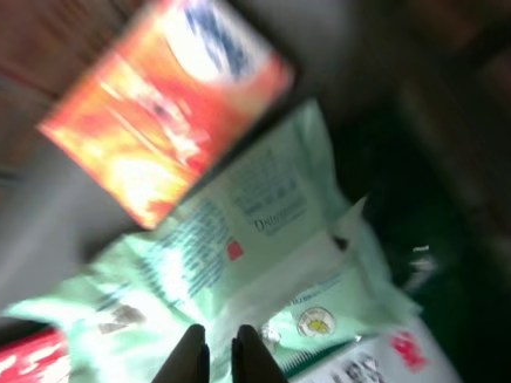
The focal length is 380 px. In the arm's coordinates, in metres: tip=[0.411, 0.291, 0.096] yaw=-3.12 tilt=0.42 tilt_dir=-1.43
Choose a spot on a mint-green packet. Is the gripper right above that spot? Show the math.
Mint-green packet: pixel (240, 251)
Where the gripper would land: (219, 304)
Offset right in the image ~ 0.007 m
Offset up in the image ~ 0.019 m
Image right, in the arm's axes = (cos(yaw), sin(yaw)) = (cos(-3.12), sin(-3.12)) = (-1.000, -0.022)
Image up, in the arm's axes = (-sin(yaw), cos(yaw)) = (0.022, -1.000)
Move = offset right * image right + offset up * image up = 0.007 * (-1.000, -0.022) + 0.019 * (0.022, -1.000) = (-0.007, -0.019) m
Goal = tip + move = (0.411, 0.291) + (-0.007, -0.019) = (0.404, 0.272) m
Distance to move = sqrt((-0.007)**2 + (-0.019)**2) = 0.02025 m
Lined up (within 0.02 m)? 0.02025 >= 0.02, so no
